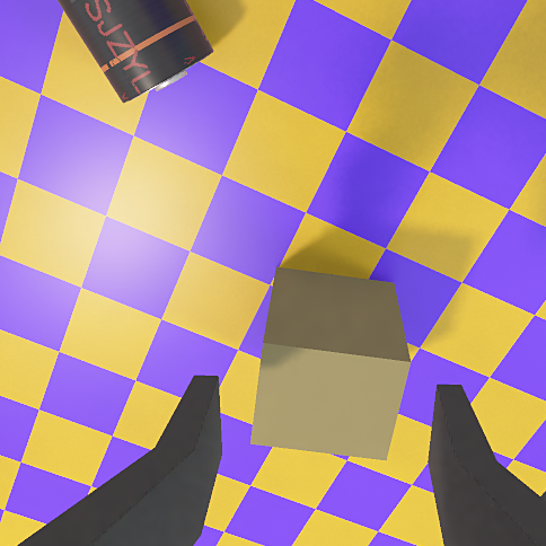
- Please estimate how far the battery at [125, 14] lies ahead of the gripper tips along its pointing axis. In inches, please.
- 1.4 inches
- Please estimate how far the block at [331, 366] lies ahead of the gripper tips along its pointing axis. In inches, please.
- 0.9 inches
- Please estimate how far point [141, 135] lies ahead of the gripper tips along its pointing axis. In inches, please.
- 2.4 inches
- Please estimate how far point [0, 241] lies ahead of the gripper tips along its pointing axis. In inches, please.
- 2.5 inches
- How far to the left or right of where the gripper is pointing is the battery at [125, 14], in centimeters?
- 4.5 centimeters to the left
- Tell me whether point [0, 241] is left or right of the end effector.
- Left
